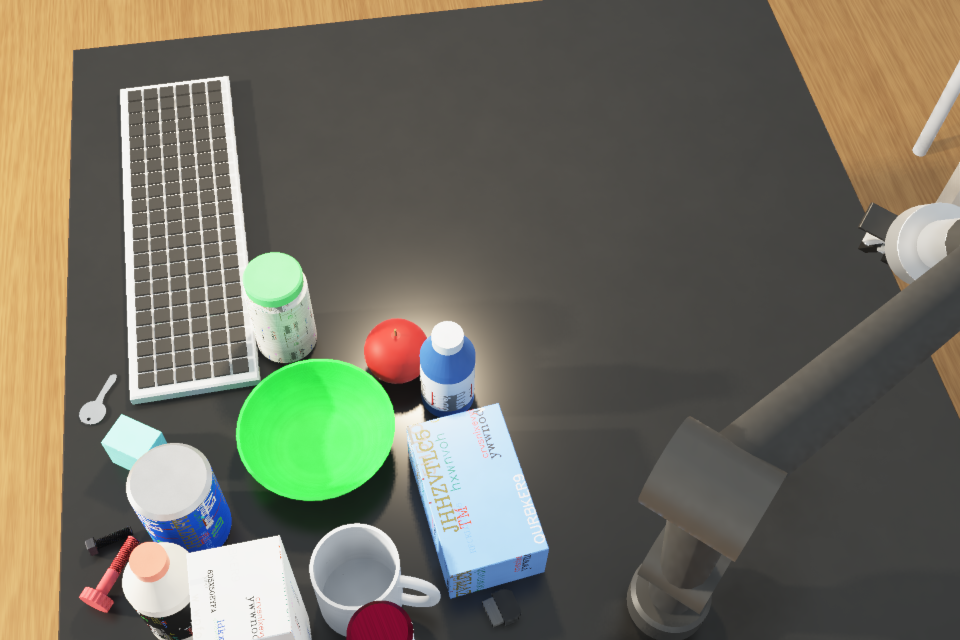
(1) Is the plug located at (502, 608) at less than 200cm from the camera?
A. Yes
B. No
Solution: A. Yes
(2) Estimate the camera's range to the spot at (294, 419).
A. 199.7cm
B. 358.7cm
C. 111.2cm
Solution: C. 111.2cm
(3) how far away is the bolt located at (109, 579) from the camera in this shot
A. 164.7cm
B. 61.2cm
C. 100.4cm
Solution: C. 100.4cm
(4) Give me the depth of the box located at (476, 500).
A. 100.8cm
B. 142.1cm
C. 71.6cm
Solution: A. 100.8cm
(5) Which has the larger depth value, the spot at (424, 457) or the spot at (876, 59)?
A. the spot at (876, 59)
B. the spot at (424, 457)
Solution: A. the spot at (876, 59)
(6) What's the range from the camera to the mug located at (361, 574)?
A. 64.2cm
B. 102.8cm
Solution: B. 102.8cm
(7) For this image, determine the depth of the spot at (722, 343).
A. 68.5cm
B. 39.9cm
C. 202.1cm
D. 117.7cm
Solution: D. 117.7cm
(8) Tell me the distance from the viewpoint to the spot at (645, 516).
A. 32.8cm
B. 193.1cm
C. 106.9cm
D. 59.2cm
Solution: C. 106.9cm
